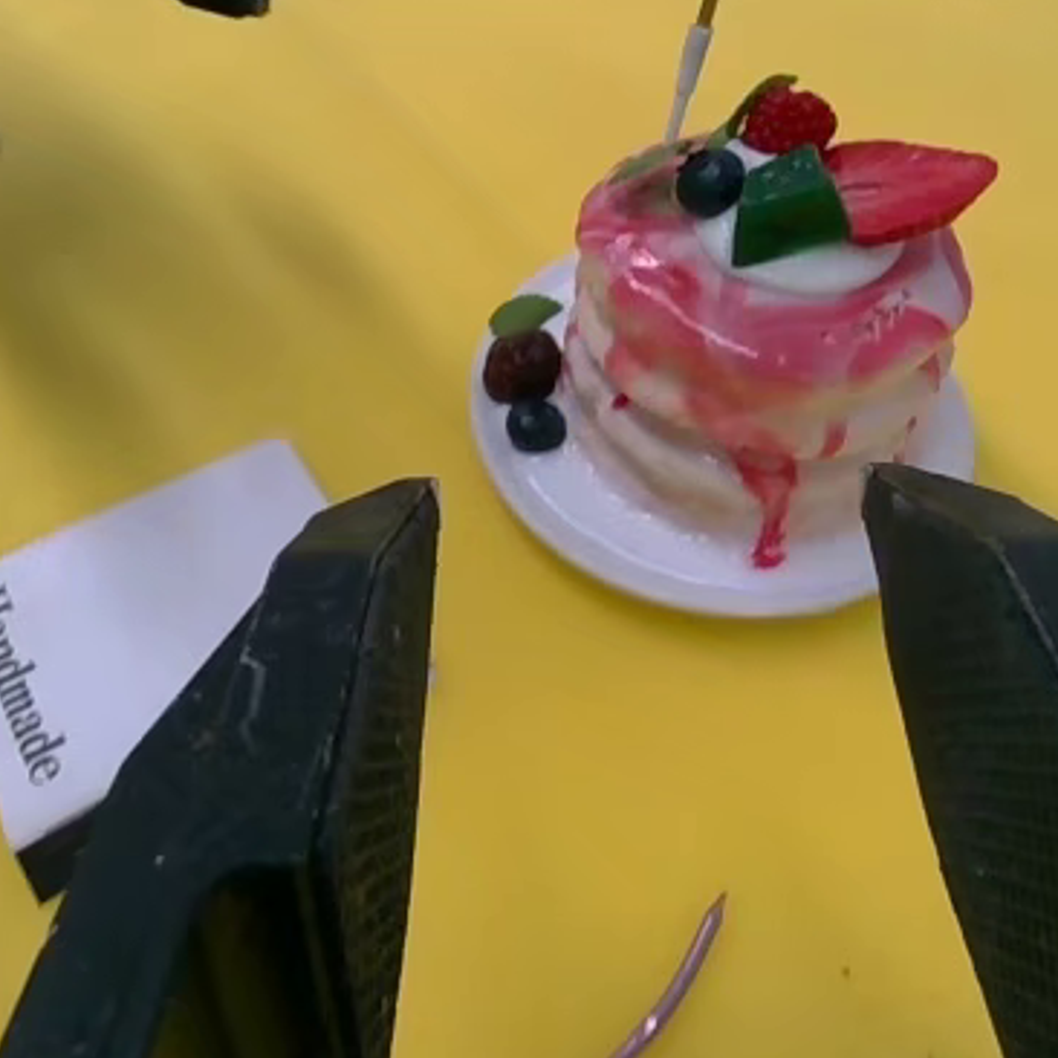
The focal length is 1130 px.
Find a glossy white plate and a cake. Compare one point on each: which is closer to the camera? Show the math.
Glossy white plate: at (579, 510), depth ≈ 25.6 cm
Cake: at (773, 278), depth ≈ 21.9 cm
Depths: 21.9 < 25.6
Closer to the camera: cake
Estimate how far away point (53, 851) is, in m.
0.209
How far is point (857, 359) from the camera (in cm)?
21.9
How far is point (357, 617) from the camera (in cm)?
7.3
